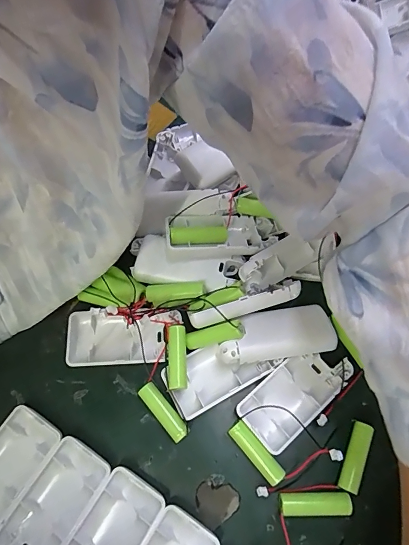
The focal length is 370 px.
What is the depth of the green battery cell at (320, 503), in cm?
26.8
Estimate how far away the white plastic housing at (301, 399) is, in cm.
29.6
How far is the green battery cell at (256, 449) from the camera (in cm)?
28.1
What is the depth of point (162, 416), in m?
0.287
